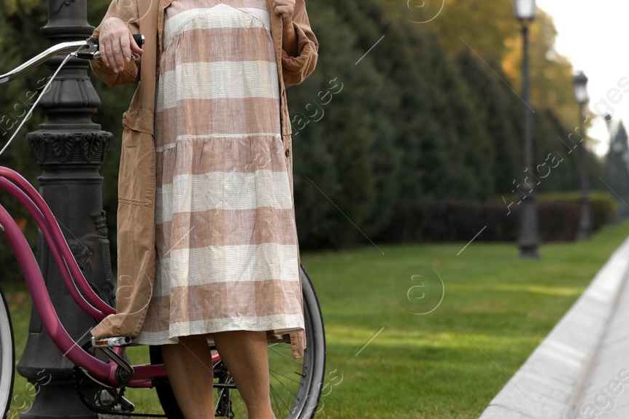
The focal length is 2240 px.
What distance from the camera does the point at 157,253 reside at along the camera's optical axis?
7.36 m

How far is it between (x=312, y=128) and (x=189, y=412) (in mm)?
27934

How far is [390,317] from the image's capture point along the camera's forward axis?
724 inches

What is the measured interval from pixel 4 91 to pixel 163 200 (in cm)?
1246

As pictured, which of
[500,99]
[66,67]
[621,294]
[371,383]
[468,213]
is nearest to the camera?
[66,67]

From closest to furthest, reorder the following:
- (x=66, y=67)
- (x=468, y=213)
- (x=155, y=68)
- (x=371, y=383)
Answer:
(x=155, y=68) < (x=66, y=67) < (x=371, y=383) < (x=468, y=213)

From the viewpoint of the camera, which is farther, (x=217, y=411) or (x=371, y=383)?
(x=371, y=383)

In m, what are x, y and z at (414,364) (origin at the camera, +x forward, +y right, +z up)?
(13.22, 0.59, -0.91)

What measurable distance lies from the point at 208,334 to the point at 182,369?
282mm

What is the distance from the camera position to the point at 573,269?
30.3m

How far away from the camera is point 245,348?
739 centimetres

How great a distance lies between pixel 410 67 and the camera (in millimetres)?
53006

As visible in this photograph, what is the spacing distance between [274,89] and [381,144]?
35.9m

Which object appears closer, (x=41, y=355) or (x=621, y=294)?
(x=41, y=355)

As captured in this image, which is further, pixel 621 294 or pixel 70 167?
pixel 621 294

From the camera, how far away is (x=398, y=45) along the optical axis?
52.0m

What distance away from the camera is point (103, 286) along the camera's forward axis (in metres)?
8.29

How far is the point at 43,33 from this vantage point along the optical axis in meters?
9.08

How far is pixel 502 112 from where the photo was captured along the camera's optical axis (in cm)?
7406

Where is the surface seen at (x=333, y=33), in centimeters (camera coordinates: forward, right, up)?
(3841, 33, 303)

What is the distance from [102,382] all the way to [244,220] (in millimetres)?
933

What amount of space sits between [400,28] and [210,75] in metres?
47.3

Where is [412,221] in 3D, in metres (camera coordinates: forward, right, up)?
(50.05, 2.19, -0.26)
